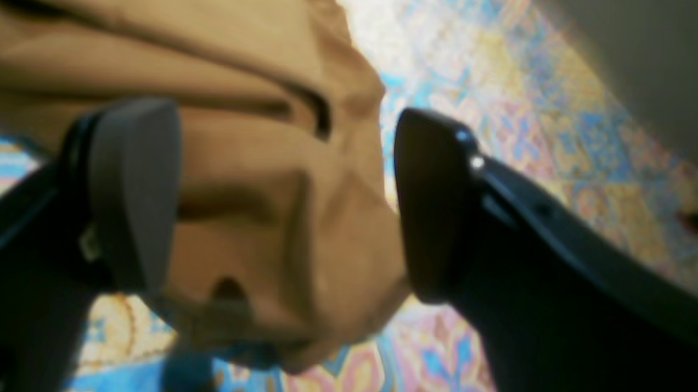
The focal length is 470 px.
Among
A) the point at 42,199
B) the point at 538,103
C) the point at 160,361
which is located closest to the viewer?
the point at 42,199

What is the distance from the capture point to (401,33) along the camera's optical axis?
1.242ft

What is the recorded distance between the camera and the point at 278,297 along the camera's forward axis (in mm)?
205

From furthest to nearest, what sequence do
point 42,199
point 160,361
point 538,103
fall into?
1. point 538,103
2. point 160,361
3. point 42,199

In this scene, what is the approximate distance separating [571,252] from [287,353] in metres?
0.17

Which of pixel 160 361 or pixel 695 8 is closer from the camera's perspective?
pixel 160 361

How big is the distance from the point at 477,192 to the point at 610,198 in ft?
1.60

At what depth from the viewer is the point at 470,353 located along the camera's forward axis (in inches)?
12.13

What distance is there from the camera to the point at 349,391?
243 mm

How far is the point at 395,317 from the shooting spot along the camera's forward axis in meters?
0.28

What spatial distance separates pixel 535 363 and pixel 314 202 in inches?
5.43

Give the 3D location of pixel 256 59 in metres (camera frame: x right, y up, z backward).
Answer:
(-0.048, 0.070, -0.229)

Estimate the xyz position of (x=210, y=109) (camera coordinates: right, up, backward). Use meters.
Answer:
(-0.069, 0.043, -0.221)

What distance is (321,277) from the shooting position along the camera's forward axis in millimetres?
204

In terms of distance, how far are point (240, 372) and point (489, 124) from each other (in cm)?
29.8

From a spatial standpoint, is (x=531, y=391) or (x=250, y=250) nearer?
(x=531, y=391)

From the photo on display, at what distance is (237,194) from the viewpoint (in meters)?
0.20

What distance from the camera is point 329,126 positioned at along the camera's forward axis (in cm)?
26.8

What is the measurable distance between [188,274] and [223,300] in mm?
19

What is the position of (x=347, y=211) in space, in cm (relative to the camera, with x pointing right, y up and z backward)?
(-0.2, -0.7, -22.8)

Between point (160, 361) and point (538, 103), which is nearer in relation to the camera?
point (160, 361)

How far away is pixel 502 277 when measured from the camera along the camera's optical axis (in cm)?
8.4

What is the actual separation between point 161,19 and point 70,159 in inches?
6.26
